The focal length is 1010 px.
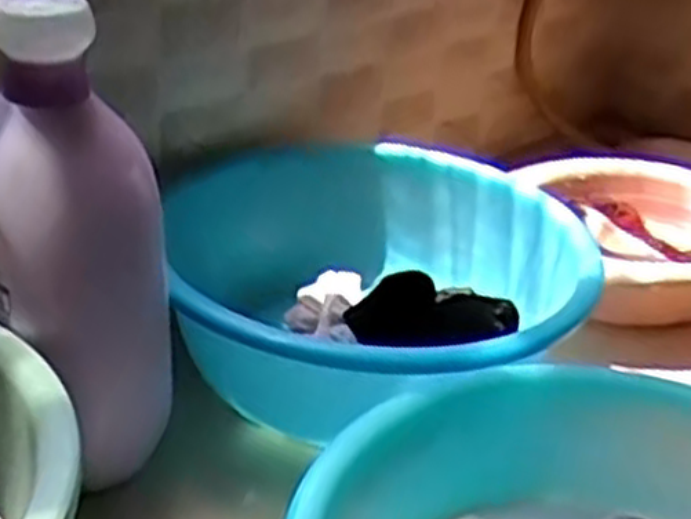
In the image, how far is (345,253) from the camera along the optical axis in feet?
3.22

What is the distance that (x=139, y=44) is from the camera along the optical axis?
32.90 inches

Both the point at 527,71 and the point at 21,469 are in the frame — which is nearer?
the point at 21,469

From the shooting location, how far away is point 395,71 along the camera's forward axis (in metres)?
1.08

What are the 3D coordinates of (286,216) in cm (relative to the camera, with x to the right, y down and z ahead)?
(-5.6, -4.1, 95.2)

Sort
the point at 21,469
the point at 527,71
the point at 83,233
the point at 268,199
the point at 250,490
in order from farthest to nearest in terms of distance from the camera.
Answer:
the point at 527,71 → the point at 268,199 → the point at 250,490 → the point at 83,233 → the point at 21,469

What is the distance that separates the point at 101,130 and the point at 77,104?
23mm

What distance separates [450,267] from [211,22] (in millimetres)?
323

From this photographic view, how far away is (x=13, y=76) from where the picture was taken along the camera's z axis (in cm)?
63.3

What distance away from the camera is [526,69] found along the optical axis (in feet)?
3.88

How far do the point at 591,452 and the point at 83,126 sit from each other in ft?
1.28

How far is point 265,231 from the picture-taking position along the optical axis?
935 mm

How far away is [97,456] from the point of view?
28.04 inches

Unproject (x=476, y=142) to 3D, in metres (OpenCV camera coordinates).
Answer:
(0.169, -0.150, 1.299)

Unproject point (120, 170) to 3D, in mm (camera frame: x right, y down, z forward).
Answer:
(-145, -57, 648)

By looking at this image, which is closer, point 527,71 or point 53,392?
point 53,392

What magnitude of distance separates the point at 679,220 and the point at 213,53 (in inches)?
20.47

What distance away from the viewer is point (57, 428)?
569mm

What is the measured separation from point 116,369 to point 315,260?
29.7 centimetres

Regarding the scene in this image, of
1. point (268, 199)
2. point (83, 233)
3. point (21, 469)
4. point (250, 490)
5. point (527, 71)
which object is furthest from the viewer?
point (527, 71)

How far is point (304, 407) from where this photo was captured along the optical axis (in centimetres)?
73.2

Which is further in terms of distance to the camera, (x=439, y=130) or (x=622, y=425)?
(x=439, y=130)

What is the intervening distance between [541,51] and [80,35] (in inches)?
35.94
